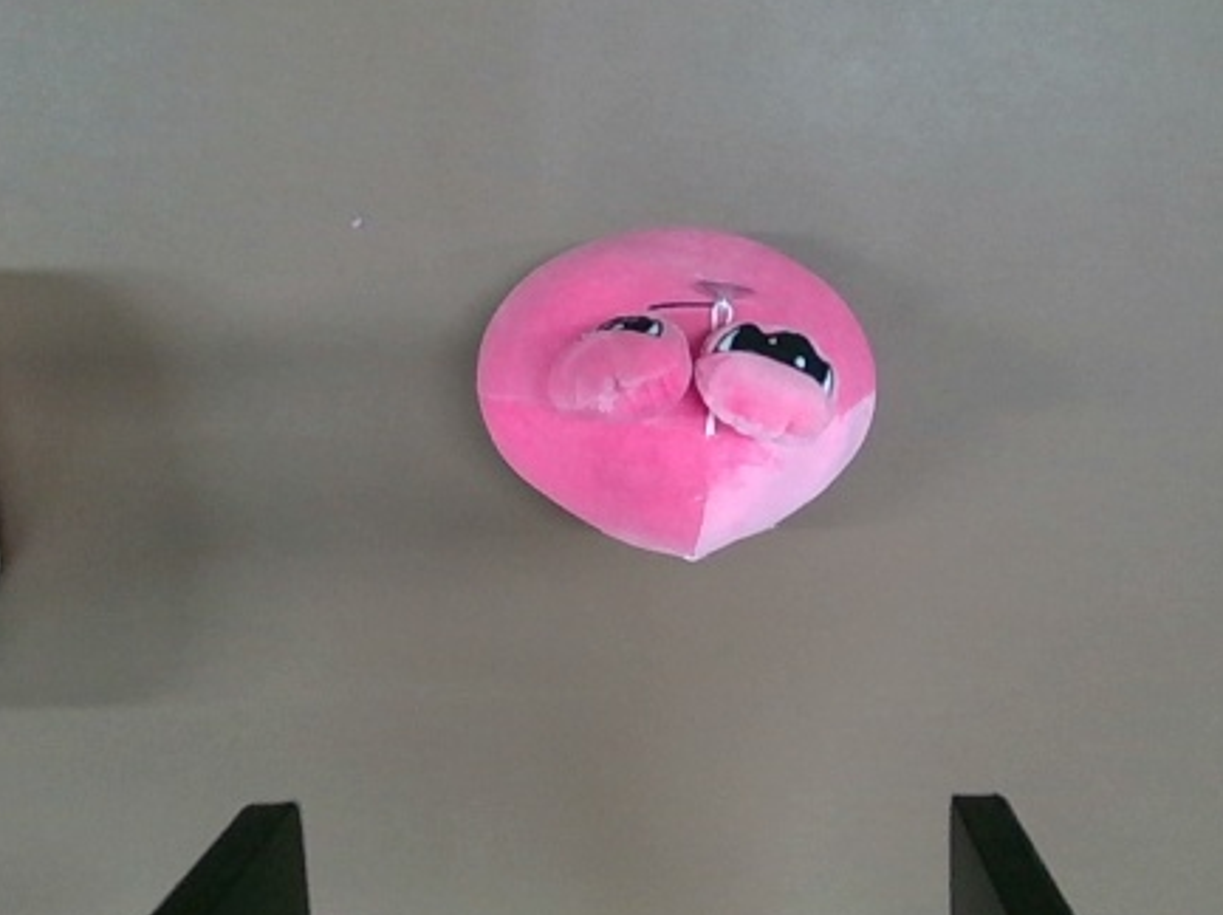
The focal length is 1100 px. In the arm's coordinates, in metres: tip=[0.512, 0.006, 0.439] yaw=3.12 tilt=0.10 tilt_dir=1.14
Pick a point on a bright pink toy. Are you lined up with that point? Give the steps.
Bright pink toy: pixel (673, 377)
Spot straight below the gripper: (695, 417)
Error right in the image ≈ -0.007 m
Error up in the image ≈ 0.022 m
Image right, in the arm's axes = (cos(yaw), sin(yaw)) = (cos(3.12), sin(3.12)) = (-1.000, 0.022)
Image up, in the arm's axes = (-sin(yaw), cos(yaw)) = (-0.022, -1.000)
Move = error right × image right + error up × image up = -0.007 × (-1.000, 0.022) + 0.022 × (-0.022, -1.000) = (0.007, -0.022) m
New position = tip + move = (0.512, 0.006) + (0.007, -0.022) = (0.519, -0.016) m
Distance to move = √(0.007² + (-0.022)²) = 0.023 m
Lined up (within 0.02 m)? 0.023 ≥ 0.02, so no
